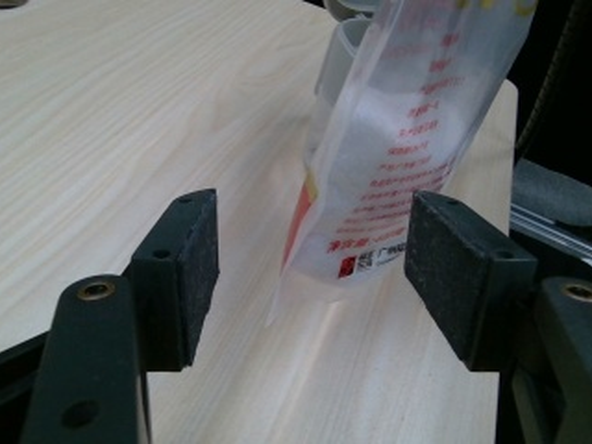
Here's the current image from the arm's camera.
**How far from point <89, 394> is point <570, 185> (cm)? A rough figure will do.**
180 centimeters

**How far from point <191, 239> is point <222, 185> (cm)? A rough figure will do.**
20 centimeters

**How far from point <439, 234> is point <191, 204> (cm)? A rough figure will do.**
6 centimeters

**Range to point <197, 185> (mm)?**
280 millimeters

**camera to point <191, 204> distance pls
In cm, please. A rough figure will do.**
10 centimeters

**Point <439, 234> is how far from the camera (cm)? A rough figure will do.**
9 centimeters

